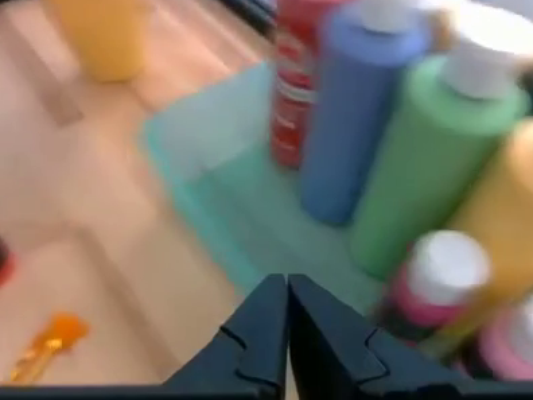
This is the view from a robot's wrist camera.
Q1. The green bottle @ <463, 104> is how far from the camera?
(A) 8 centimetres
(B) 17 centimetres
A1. (B)

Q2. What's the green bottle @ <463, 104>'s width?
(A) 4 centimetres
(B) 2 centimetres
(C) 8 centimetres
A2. (A)

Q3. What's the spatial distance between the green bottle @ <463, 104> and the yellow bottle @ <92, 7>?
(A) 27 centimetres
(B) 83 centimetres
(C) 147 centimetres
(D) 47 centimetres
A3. (A)

